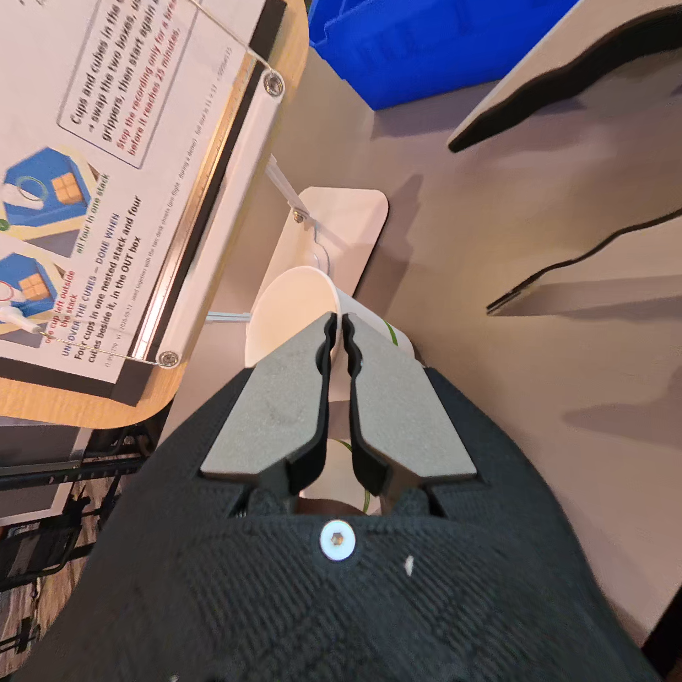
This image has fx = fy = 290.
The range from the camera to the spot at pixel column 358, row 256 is 30.4 cm.
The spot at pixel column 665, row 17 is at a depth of 7.6 cm.
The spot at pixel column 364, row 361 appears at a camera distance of 9.7 cm.
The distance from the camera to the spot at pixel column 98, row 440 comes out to 161.5 cm.
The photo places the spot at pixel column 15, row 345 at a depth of 18.2 cm.
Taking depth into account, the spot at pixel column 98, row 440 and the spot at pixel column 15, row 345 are 192.9 cm apart.
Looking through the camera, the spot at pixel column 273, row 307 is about 20.2 cm away.
